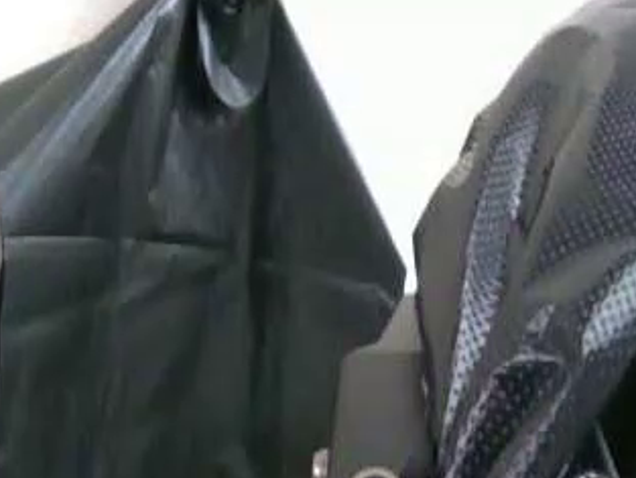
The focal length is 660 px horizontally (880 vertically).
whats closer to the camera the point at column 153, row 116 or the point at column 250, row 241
point at column 153, row 116
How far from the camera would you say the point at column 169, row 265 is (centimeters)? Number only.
36.6
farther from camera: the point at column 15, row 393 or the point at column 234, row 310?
point at column 234, row 310
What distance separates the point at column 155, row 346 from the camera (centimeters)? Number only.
36.2
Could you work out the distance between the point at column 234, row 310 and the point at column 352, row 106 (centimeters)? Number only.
16.0
